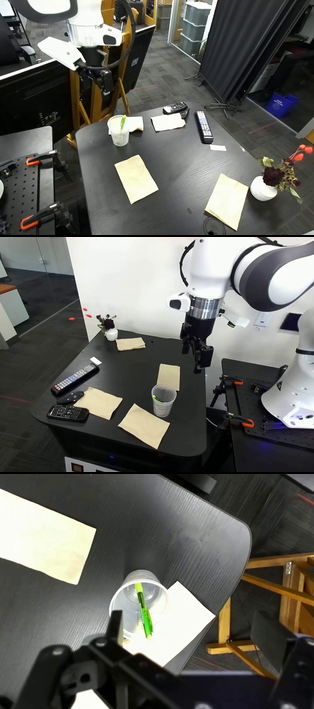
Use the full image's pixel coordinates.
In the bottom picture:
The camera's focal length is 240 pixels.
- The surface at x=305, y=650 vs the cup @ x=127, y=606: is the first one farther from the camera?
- No
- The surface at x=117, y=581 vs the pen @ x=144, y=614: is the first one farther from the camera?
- Yes
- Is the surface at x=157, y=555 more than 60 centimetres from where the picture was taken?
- No
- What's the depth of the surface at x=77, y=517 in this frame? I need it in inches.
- 15.3 inches.
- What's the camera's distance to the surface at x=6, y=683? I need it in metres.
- Roughly 0.477 metres from the viewpoint.
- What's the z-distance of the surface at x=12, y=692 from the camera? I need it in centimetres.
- 48.5 centimetres, roughly.
